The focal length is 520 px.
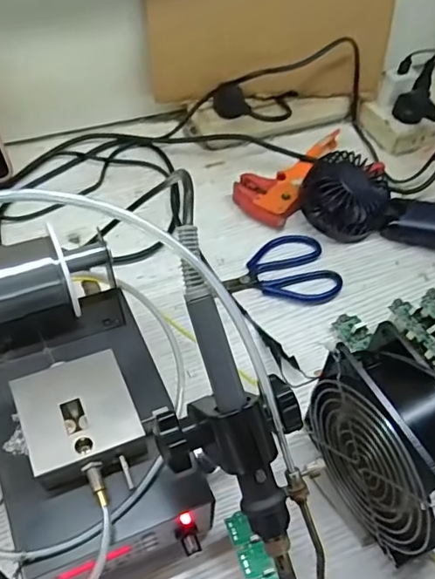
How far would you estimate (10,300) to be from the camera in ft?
1.06

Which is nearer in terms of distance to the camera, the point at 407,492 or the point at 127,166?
the point at 407,492

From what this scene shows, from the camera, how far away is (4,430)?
1.031ft

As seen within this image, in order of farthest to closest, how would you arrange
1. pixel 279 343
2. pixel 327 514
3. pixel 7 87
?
pixel 7 87 > pixel 279 343 > pixel 327 514

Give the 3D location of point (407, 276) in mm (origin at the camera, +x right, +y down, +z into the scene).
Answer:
(183, -11, 499)

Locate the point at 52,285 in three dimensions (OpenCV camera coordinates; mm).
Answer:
(-103, -1, 329)

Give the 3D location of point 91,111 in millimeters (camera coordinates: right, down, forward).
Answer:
(-148, -207, 644)

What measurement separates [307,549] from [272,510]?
0.13 metres

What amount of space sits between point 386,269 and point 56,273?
31.9 cm

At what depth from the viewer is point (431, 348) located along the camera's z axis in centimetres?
41.3

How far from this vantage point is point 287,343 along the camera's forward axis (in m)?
0.45

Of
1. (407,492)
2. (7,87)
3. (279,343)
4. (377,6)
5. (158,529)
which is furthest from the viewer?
(7,87)

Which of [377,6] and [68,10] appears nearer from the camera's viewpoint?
[377,6]

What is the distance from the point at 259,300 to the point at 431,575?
0.842ft

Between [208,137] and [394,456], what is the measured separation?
17.18 inches

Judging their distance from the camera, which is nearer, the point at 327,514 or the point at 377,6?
the point at 327,514

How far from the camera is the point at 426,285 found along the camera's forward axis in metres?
0.48

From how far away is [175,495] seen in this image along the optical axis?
323mm

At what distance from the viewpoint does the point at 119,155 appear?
0.60 m

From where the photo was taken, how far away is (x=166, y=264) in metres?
0.49

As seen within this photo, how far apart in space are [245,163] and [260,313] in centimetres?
20.2

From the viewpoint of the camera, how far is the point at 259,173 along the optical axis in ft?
1.88

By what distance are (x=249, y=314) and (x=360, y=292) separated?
0.11m
